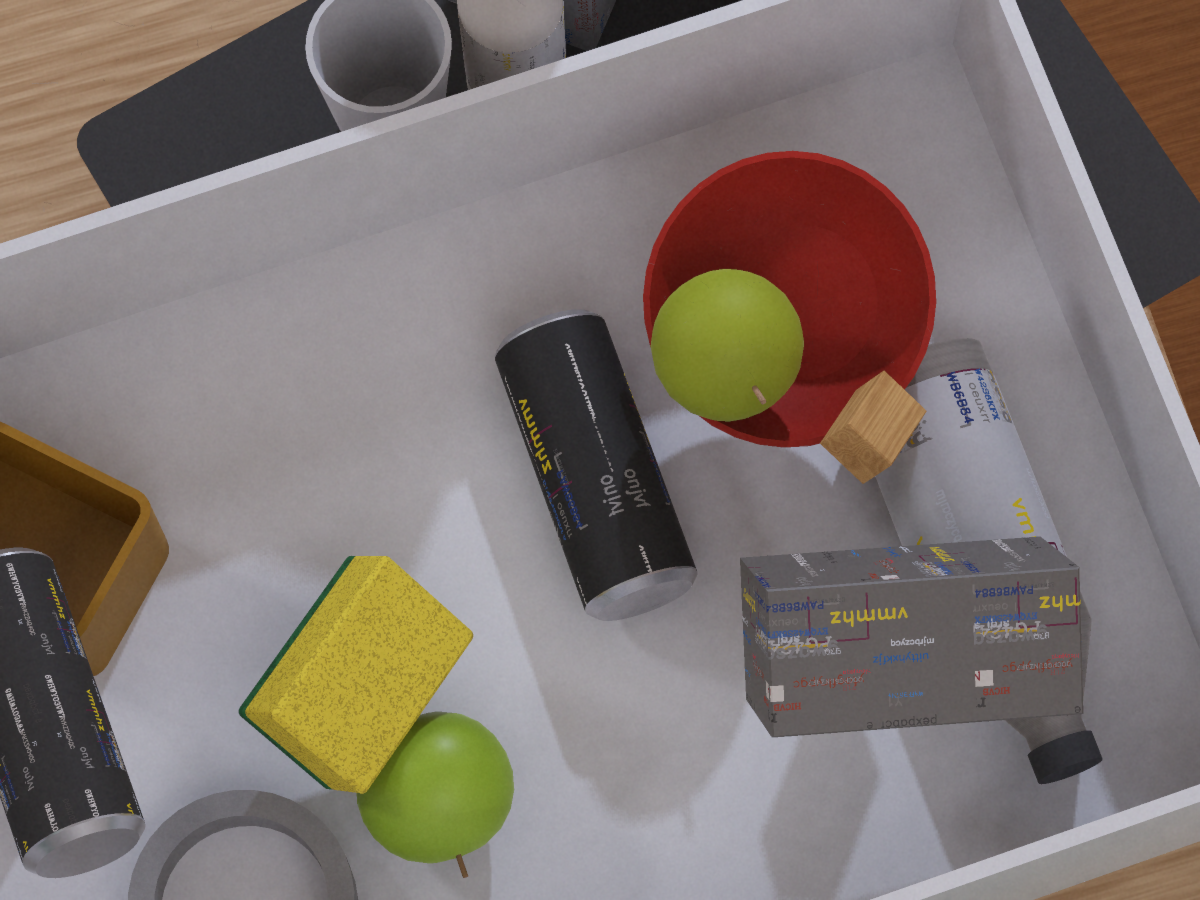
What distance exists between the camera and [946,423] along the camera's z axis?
1.627 meters

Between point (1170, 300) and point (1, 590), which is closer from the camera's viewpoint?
point (1, 590)

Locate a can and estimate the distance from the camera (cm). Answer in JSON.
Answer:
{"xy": [56, 732], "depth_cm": 152.9}

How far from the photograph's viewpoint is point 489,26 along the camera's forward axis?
164.2 centimetres

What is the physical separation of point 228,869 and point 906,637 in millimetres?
333

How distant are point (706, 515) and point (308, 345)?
20.1 cm

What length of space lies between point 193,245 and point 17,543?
159 mm

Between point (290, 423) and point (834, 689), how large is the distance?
0.318 m

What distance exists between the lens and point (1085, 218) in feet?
5.267

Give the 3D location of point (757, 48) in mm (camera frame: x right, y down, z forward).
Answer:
(71, -181, 1671)

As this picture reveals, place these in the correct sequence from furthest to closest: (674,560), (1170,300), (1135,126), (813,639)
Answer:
1. (1170,300)
2. (1135,126)
3. (674,560)
4. (813,639)

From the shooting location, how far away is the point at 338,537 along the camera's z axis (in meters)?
1.684

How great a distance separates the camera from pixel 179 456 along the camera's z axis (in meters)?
1.695

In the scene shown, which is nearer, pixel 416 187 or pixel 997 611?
pixel 997 611

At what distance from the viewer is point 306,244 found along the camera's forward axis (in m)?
1.708

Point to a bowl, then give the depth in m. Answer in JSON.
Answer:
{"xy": [821, 268], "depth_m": 1.653}

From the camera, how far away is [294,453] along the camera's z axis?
1.695m

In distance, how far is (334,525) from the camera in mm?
1685

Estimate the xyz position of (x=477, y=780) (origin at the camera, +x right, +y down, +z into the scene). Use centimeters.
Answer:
(-5.3, 14.2, 158.7)
